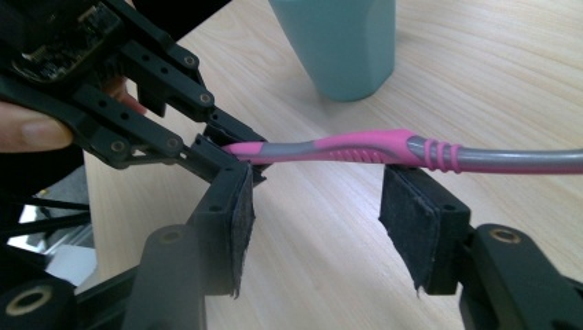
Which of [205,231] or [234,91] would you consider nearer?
[205,231]

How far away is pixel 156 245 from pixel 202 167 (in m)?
0.085

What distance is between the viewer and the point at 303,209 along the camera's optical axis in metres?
0.216

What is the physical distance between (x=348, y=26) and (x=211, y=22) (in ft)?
1.053

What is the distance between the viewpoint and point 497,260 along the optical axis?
5.9 cm

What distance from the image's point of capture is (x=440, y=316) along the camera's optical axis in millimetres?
154

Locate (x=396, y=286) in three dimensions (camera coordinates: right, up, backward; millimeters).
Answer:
(60, -69, -168)

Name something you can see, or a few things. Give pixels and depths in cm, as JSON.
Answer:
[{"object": "toothbrush", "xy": [344, 147], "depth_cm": 10.4}, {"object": "teal cup", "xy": [336, 41], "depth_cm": 20.0}]

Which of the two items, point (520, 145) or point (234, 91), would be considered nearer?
point (520, 145)

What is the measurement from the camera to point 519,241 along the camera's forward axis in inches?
2.51

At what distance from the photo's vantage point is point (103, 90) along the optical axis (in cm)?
15.2

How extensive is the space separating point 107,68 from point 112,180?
0.222 m

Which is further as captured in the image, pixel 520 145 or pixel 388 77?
pixel 388 77

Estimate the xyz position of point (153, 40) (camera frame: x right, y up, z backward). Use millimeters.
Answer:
(-70, 63, -151)

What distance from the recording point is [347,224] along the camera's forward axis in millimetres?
198

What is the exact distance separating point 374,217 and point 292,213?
5.9 cm

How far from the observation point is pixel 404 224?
8.5cm

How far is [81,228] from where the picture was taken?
1.343 meters
